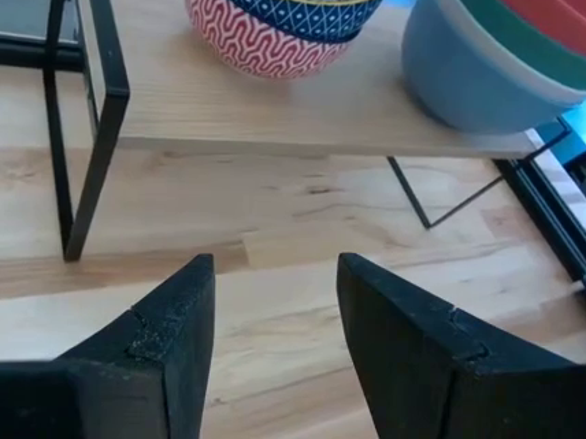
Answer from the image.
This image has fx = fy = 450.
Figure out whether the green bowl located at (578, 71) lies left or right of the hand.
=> right
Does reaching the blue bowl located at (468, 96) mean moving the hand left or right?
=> right
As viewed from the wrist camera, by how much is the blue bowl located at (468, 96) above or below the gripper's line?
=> 1.3cm up
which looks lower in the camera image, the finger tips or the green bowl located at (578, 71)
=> the finger tips
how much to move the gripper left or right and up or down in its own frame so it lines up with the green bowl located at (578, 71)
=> 21.6cm right and 3.4cm up
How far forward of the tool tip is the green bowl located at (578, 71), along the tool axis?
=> ~20.6cm
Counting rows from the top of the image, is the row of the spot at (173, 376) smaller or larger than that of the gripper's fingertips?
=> larger
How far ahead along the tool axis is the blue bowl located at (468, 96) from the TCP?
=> ~24.3cm
